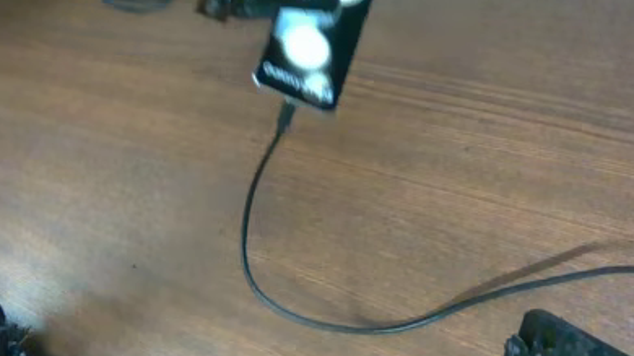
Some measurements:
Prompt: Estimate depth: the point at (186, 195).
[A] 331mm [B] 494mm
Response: B

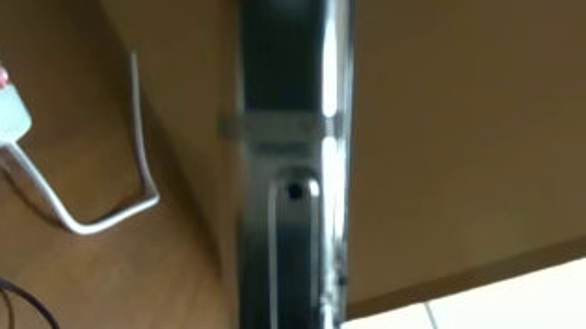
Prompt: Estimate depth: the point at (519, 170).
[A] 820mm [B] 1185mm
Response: A

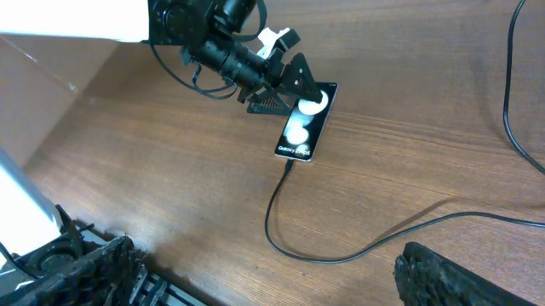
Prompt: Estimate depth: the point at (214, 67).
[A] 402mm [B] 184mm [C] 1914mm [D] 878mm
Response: A

